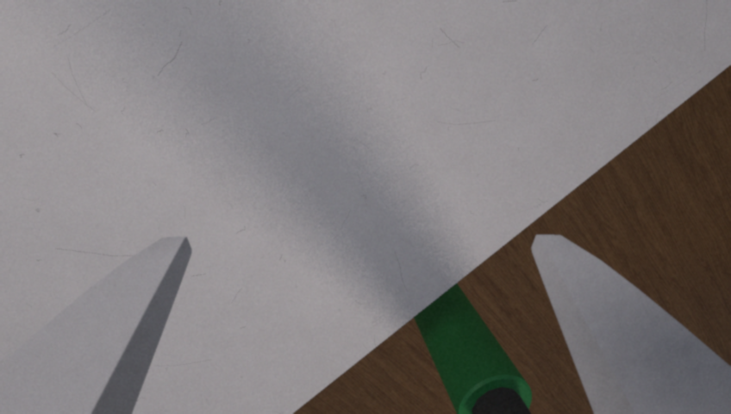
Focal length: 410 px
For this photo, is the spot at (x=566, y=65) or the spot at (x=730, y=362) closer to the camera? spot at (x=566, y=65)
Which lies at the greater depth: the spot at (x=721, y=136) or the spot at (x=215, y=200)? spot at (x=721, y=136)
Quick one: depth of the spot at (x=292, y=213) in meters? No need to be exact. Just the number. 0.37
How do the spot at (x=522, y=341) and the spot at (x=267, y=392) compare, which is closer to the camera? spot at (x=267, y=392)
